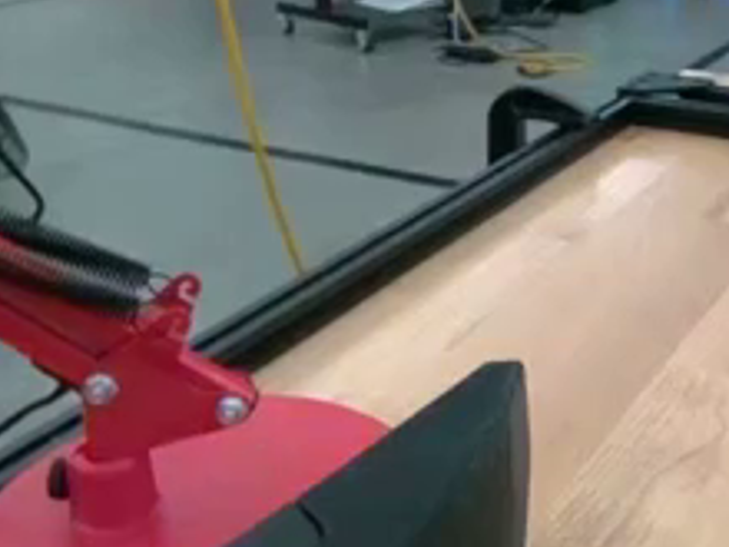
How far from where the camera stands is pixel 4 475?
1.331 ft

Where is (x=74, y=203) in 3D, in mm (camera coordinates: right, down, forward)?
(-744, -194, 3147)

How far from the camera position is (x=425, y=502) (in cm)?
7.6

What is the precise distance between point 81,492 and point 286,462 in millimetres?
64

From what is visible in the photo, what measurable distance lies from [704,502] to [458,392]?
309mm

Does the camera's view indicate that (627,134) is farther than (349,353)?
Yes

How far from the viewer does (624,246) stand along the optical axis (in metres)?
0.586

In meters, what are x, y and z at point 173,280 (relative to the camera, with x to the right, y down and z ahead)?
(-0.053, 0.001, 0.339)

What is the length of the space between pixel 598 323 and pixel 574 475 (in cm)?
12.2

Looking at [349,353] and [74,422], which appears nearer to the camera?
[74,422]

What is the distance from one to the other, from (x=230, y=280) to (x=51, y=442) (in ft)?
7.268

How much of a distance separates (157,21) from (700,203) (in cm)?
483.0

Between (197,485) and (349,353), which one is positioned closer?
(197,485)

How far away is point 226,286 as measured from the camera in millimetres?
2610

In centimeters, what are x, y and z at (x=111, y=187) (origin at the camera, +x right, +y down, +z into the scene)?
(-67.9, -24.9, 326.6)

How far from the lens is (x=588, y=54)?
4.210 metres

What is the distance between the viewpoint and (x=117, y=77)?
430.7cm

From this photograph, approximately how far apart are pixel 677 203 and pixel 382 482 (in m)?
0.592

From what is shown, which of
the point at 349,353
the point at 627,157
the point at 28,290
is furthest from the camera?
the point at 627,157

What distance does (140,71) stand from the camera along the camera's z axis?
4.401 m

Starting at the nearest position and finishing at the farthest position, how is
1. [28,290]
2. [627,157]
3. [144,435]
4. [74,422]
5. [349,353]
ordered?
[28,290]
[144,435]
[74,422]
[349,353]
[627,157]

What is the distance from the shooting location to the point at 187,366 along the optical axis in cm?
34.1

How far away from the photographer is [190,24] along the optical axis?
5126mm
